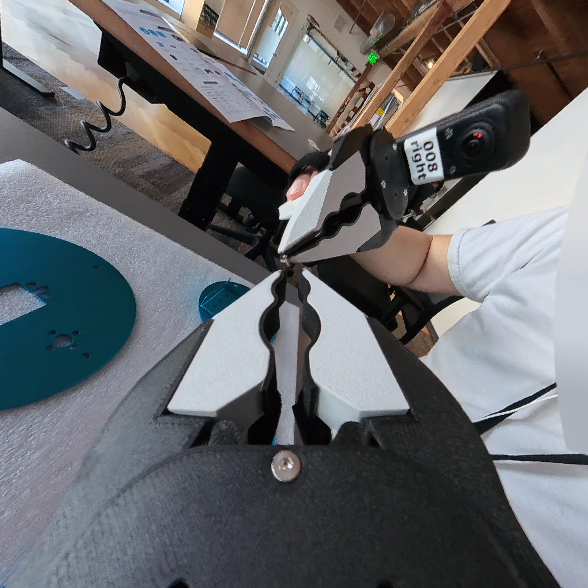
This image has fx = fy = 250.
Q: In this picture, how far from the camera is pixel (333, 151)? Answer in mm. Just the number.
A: 169
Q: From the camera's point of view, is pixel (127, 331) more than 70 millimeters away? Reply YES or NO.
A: YES
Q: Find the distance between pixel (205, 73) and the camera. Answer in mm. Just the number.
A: 474
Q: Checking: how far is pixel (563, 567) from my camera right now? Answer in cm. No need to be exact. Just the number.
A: 17
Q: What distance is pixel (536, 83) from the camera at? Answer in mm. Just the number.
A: 3935
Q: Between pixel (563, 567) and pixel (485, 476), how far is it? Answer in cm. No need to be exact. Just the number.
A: 24
